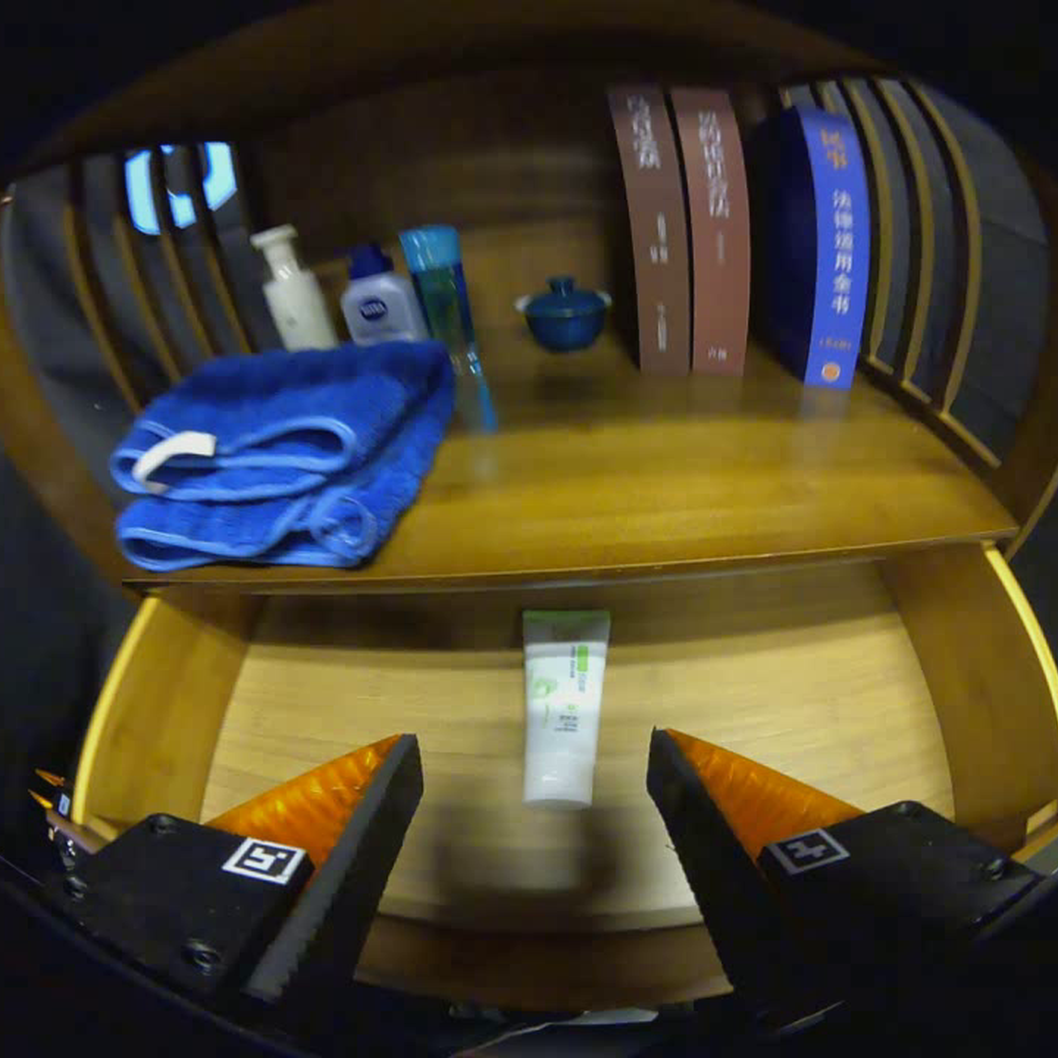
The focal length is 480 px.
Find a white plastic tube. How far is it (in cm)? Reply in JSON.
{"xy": [563, 634], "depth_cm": 28.9}
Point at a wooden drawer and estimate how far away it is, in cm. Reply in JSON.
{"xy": [864, 673], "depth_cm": 24.6}
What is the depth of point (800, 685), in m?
0.251
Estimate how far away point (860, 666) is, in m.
0.251
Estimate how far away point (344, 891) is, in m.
0.063
